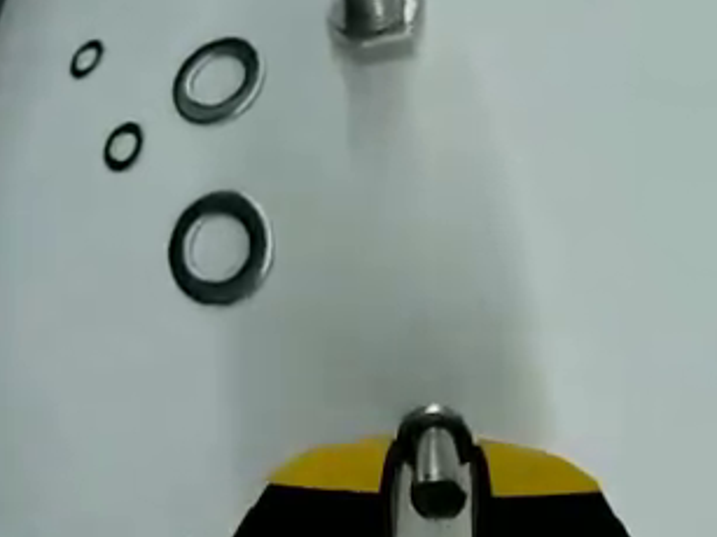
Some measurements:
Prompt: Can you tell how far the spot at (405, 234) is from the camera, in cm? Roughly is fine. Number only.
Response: 14

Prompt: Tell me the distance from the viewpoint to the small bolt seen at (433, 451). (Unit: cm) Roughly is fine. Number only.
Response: 12

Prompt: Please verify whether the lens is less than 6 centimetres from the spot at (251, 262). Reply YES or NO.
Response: NO

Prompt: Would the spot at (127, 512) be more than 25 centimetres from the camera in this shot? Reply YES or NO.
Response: NO

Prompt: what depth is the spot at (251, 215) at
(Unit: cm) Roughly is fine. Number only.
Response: 15

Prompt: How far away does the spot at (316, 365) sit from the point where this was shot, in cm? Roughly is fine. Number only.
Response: 14

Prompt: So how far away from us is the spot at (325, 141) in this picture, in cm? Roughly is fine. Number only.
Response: 15

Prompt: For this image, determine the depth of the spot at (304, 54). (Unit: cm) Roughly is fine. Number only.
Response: 16

